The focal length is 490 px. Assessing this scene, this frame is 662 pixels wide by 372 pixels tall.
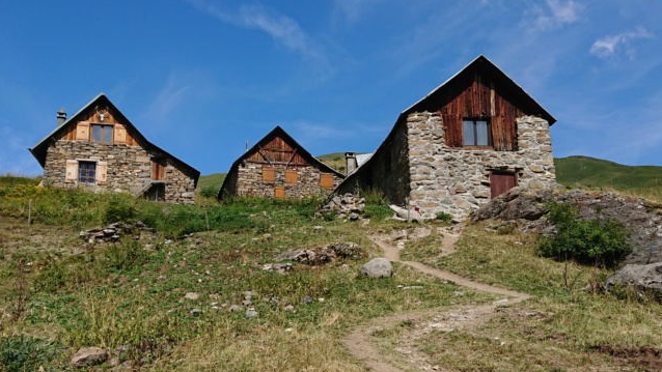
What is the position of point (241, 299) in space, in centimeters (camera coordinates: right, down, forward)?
(-220, 282, 1184)

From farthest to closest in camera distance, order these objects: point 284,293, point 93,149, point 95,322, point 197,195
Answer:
point 197,195
point 93,149
point 284,293
point 95,322

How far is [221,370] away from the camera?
6714 mm

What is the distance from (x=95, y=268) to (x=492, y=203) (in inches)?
684

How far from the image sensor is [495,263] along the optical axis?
16409 mm

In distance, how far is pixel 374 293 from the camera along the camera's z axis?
1285cm

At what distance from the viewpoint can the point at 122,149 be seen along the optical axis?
3872 centimetres

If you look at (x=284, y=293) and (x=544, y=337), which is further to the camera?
(x=284, y=293)

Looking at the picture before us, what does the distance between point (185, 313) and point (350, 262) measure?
7.21 m

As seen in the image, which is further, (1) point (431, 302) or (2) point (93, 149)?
(2) point (93, 149)

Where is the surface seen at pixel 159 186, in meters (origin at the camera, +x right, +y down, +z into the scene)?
(-13.83, 0.09, 39.59)

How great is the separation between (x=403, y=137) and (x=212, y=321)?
776 inches

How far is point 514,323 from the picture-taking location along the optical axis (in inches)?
391

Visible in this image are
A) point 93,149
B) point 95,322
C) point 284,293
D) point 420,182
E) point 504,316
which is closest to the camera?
point 95,322

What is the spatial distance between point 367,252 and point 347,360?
10.4 m

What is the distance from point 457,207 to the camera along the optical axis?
25.6 meters

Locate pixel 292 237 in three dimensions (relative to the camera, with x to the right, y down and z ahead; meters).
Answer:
(-1.65, 2.24, 20.70)

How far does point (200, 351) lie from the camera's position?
7.58 m

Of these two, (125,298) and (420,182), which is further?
(420,182)

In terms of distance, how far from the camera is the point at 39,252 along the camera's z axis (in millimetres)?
18442

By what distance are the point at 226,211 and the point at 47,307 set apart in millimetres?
18038

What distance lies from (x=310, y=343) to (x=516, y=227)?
49.7 ft

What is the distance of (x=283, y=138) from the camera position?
42.7m
